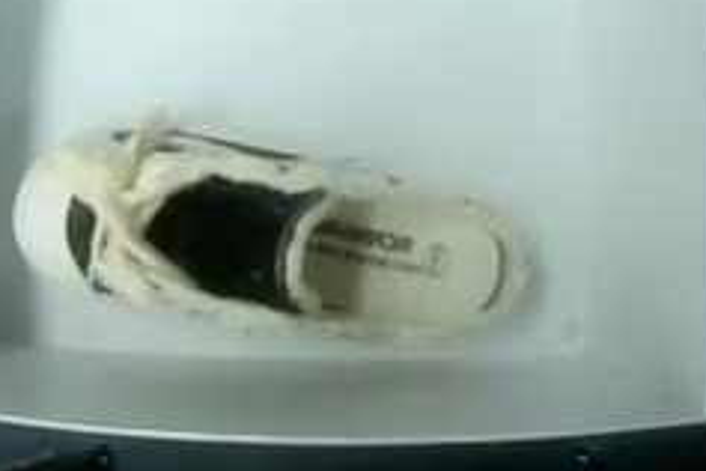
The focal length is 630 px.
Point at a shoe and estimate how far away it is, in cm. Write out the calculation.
Position in the image: (239, 234)
Edge pixels: (248, 329), (291, 155)
Apparent size = sqrt((291 - 248)**2 + (329 - 155)**2) = 179 px
Physical size ~ 7.8 cm
Depth = focal length * physical size / apparent size = 630 * 7.8 / 179 = 27.5 cm
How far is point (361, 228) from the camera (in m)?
0.32
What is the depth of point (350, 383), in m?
0.29
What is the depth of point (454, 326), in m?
0.31
